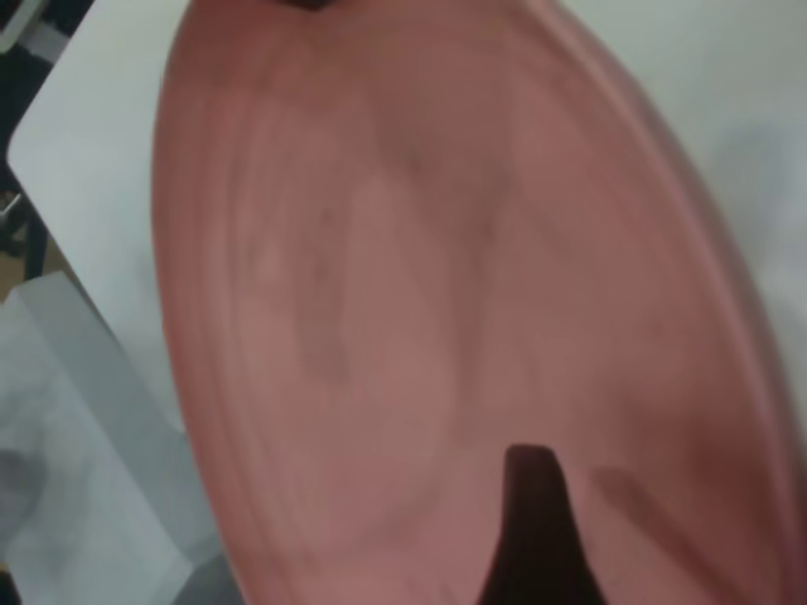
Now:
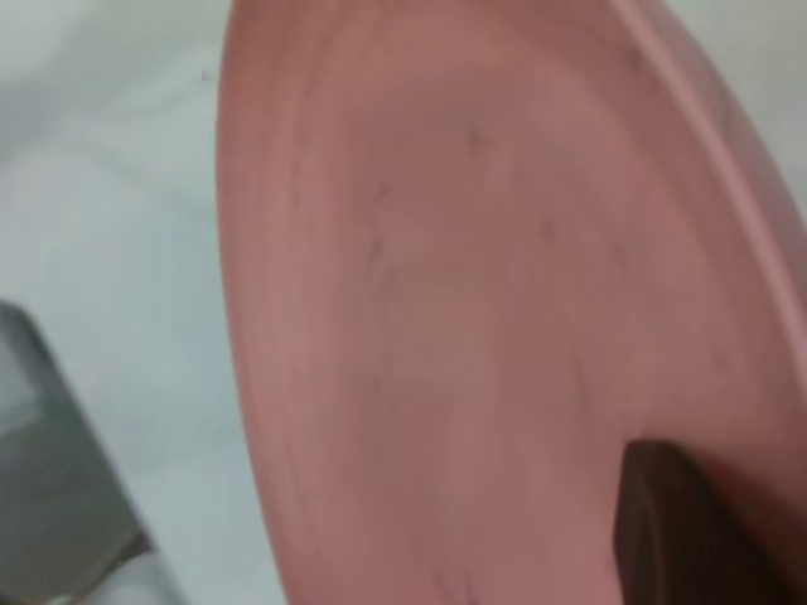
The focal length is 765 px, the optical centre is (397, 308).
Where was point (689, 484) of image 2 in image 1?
on the gripper
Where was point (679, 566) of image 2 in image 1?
on the gripper
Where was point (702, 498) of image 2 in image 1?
on the gripper
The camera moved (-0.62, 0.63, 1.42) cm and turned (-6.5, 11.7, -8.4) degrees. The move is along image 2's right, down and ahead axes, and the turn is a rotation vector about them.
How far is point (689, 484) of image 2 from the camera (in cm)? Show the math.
Same point in image 1: it moves with the camera, so can't triangulate
Depth ≈ 10.8 cm
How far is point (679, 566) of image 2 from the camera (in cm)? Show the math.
Same point in image 1: it moves with the camera, so can't triangulate
Depth ≈ 9.0 cm
